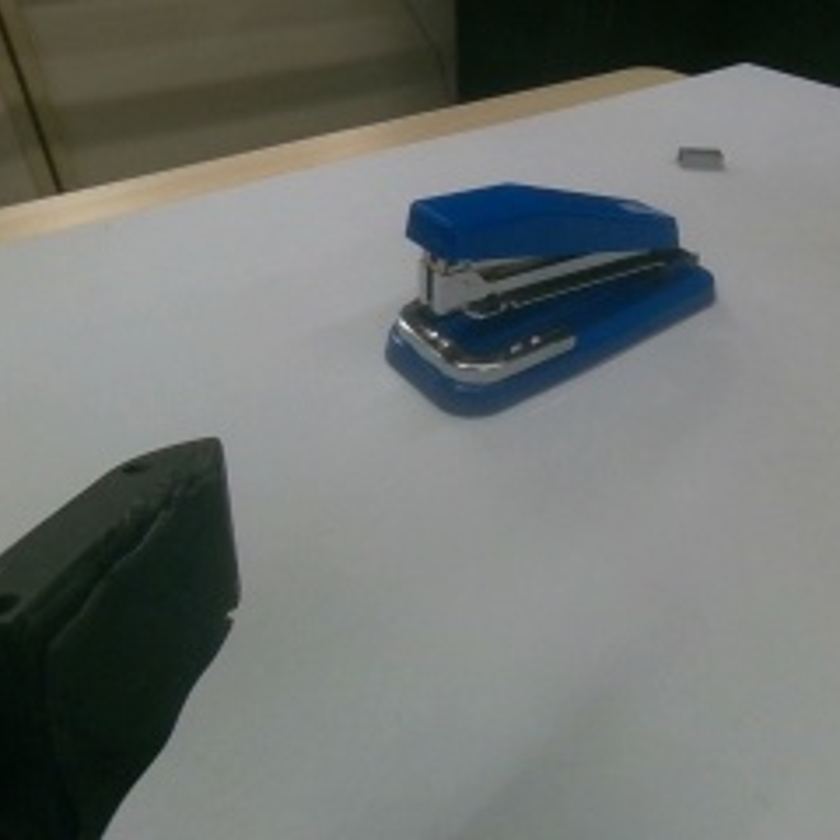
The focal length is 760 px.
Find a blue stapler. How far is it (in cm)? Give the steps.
Location: (558, 271)
Opposite edges: (390, 340), (653, 208)
Size in the image = √((653 - 390)² + (340 - 208)²) = 294 px
Real size ≈ 10.9 cm
Distance from the camera = focal length × real size / size in the image = 760 × 10.9 / 294 = 28.2 cm
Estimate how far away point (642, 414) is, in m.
0.26
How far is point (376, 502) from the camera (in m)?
0.22
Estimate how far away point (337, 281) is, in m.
0.32
